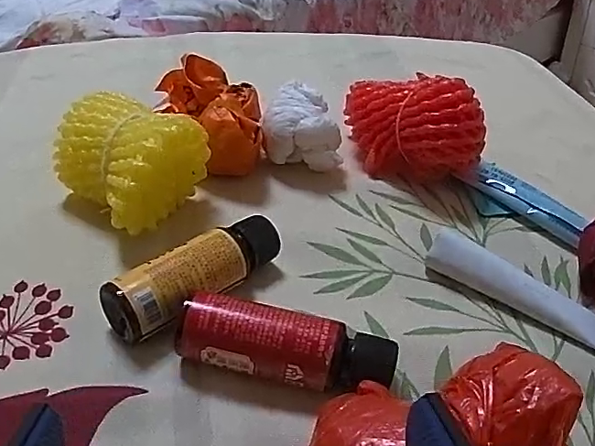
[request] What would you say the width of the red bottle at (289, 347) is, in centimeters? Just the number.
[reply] 2.3
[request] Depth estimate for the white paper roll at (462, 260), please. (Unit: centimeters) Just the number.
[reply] 21.3
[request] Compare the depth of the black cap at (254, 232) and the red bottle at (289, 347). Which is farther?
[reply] black cap
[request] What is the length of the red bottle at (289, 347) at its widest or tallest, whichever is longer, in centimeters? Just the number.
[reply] 6.9
